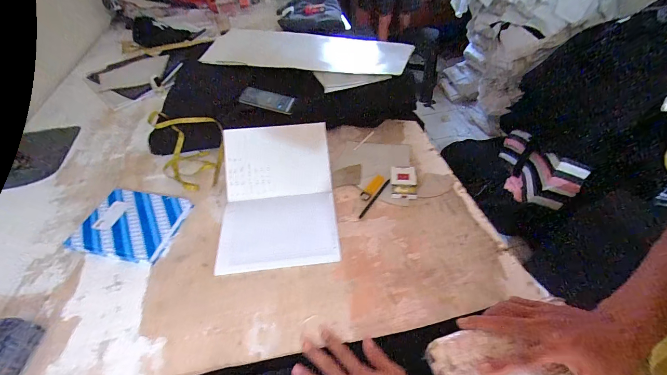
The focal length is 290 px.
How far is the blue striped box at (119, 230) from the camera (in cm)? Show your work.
Opposite edges: (63, 243), (191, 205)
Real span parallel to the image plane ≈ 30.0 cm
Span in pixels = √((191 - 63)² + (243 - 205)²) = 134 px
Distance from the camera = focal length × real span / span in pixels = 290 × 30.0 / 134 = 64.9 cm
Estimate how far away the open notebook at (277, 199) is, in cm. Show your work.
Opposite edges: (276, 126), (276, 269)
Real span parallel to the image plane ≈ 31.9 cm
Span in pixels = 269 - 126 = 143 px
Distance from the camera = focal length × real span / span in pixels = 290 × 31.9 / 143 = 64.7 cm
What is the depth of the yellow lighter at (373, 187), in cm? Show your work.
Opposite edges: (383, 176), (361, 199)
Real span parallel to the image plane ≈ 7.7 cm
Span in pixels = √((383 - 361)² + (199 - 176)²) = 32 px
Distance from the camera = focal length × real span / span in pixels = 290 × 7.7 / 32 = 69.8 cm
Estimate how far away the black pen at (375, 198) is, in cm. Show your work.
Opposite edges: (389, 179), (358, 218)
Real span parallel to the image plane ≈ 11.7 cm
Span in pixels = √((389 - 358)² + (218 - 179)²) = 50 px
Distance from the camera = focal length × real span / span in pixels = 290 × 11.7 / 50 = 67.9 cm
